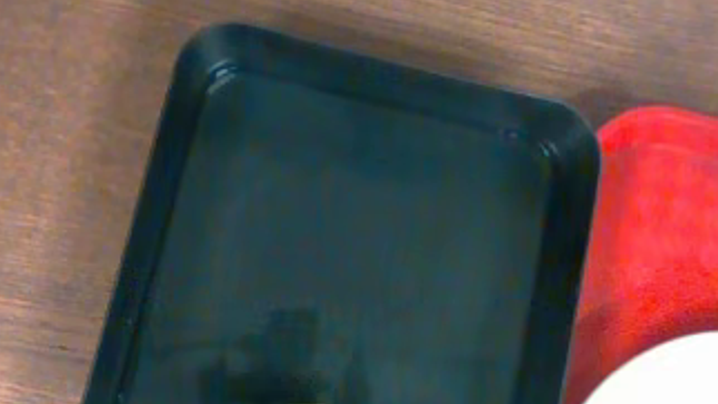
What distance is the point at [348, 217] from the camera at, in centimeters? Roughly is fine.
about 34 cm
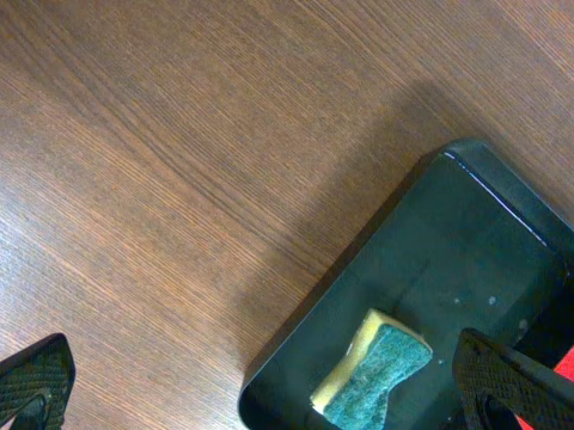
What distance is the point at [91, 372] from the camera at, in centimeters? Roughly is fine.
about 30 cm
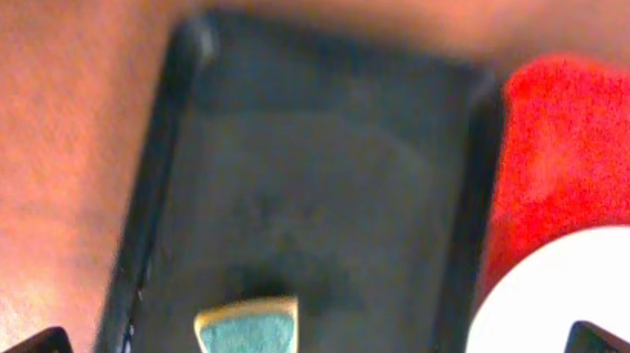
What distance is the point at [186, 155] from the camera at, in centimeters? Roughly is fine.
about 30 cm
